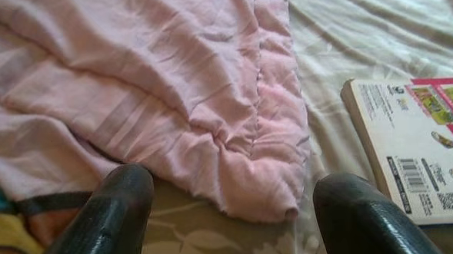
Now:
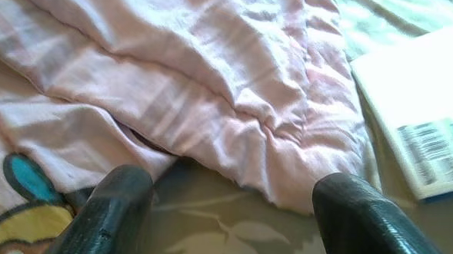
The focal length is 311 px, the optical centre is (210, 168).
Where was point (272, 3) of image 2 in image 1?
[228, 26]
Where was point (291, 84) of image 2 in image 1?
[243, 100]
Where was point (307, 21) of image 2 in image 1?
[260, 44]
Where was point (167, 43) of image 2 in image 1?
[125, 59]
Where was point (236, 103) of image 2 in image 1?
[190, 117]
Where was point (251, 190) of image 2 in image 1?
[203, 200]
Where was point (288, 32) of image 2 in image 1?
[242, 53]
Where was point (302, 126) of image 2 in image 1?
[252, 139]
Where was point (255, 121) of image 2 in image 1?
[209, 135]
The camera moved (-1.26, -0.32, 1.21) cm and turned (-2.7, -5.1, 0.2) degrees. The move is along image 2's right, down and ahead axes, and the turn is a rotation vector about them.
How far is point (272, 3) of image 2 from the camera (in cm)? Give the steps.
Match in image 1: (228, 26)
Lens distortion: small
With the camera's turn undone = (228, 26) rotated by (2.7, 5.1, -0.2) degrees = (256, 6)
Shift in x = 256 - 272 = -16 px
Pixels from centre = 256 - 210 = 46 px
Depth = (focal length * move right - pixels from centre * move ahead) / shift = (311 * (-1.26) - 46 * 1.21) / (-16) = (-391.86 - 55.66) / (-16) = -447.52 / (-16) = 28.0 cm
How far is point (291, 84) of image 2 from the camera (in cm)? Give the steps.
Match in image 1: (243, 100)
Lens distortion: small
With the camera's turn undone = (243, 100) rotated by (2.7, 5.1, -0.2) degrees = (272, 83)
Shift in x = 272 - 291 = -19 px
Pixels from centre = 272 - 210 = 62 px
Depth = (focal length * move right - pixels from centre * move ahead) / shift = (311 * (-1.26) - 62 * 1.21) / (-19) = (-391.86 - 75.02) / (-19) = -466.88 / (-19) = 24.6 cm
